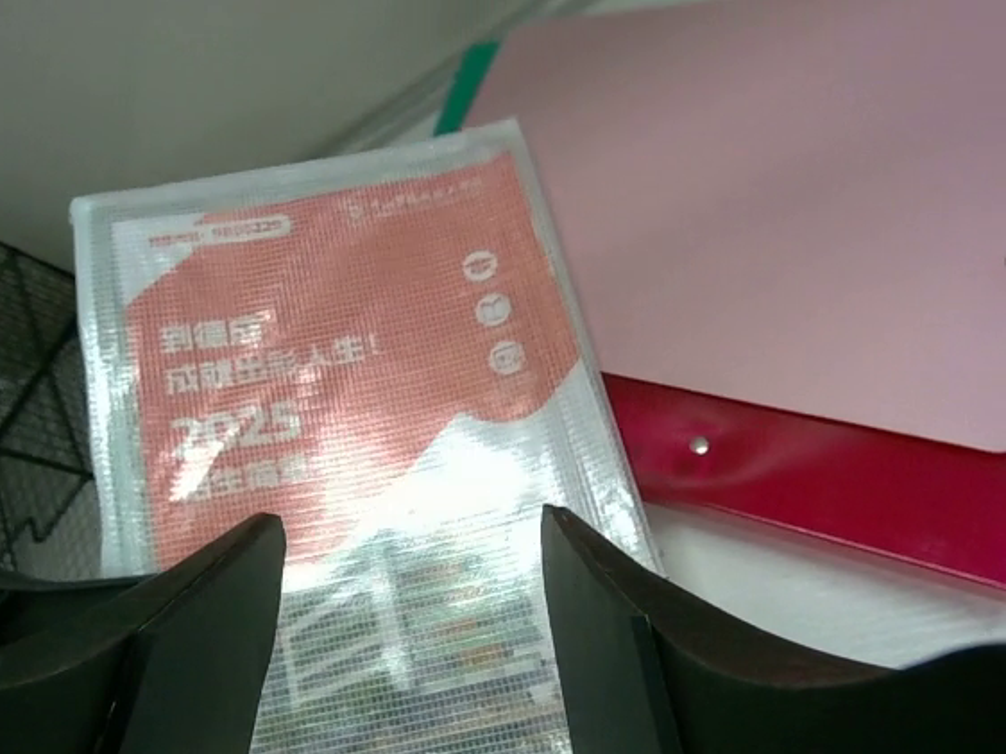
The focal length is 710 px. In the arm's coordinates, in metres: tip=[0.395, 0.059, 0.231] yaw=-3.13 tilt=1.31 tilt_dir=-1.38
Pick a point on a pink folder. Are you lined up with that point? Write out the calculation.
Pink folder: at (774, 172)
Spot straight below the gripper: (658, 607)
Gap right in the image ≈ 0.071 m
Gap up in the image ≈ 0.182 m
Image right, in the arm's axes = (cos(yaw), sin(yaw)) = (cos(-3.13), sin(-3.13)) = (-1.000, -0.012)
Image up, in the arm's axes = (-sin(yaw), cos(yaw)) = (0.012, -1.000)
Move = gap right × image right + gap up × image up = 0.071 × (-1.000, -0.012) + 0.182 × (0.012, -1.000) = (-0.069, -0.183) m
Goal = tip + move = (0.395, 0.059) + (-0.069, -0.183) = (0.326, -0.124) m
Distance to move = √((-0.069)² + (-0.183)²) = 0.196 m
Lined up (within 0.02 m)? 0.196 ≥ 0.02, so no
